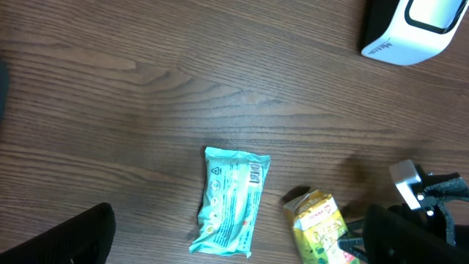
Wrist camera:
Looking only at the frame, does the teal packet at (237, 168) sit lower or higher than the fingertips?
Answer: The teal packet at (237, 168) is higher in the frame.
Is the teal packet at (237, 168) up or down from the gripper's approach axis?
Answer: Move down.
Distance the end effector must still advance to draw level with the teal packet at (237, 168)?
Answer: Looks like 0.168 meters.
